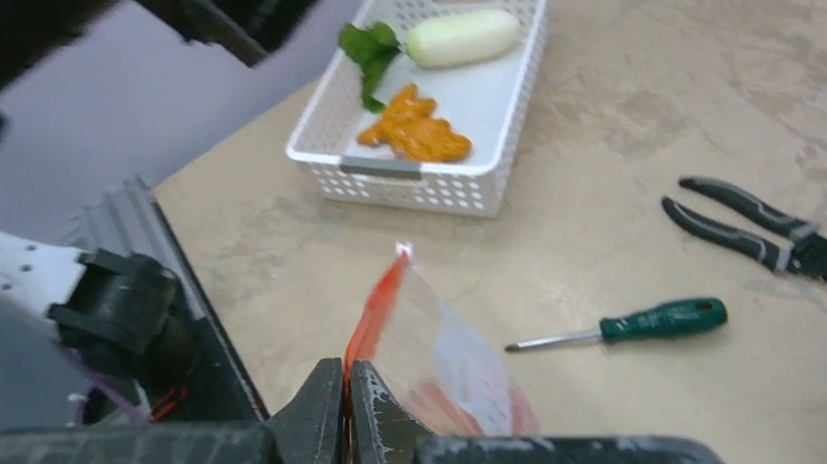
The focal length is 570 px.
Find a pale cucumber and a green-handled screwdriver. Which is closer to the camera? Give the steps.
Pale cucumber: pixel (466, 38), depth ≈ 64.3 cm
Green-handled screwdriver: pixel (684, 317), depth ≈ 40.9 cm
Compare the depths: 40.9 < 64.3
Closer to the camera: green-handled screwdriver
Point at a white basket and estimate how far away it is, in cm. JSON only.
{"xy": [481, 92], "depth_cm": 63.5}
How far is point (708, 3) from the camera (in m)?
0.623
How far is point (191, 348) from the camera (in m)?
0.520
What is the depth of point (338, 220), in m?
0.599
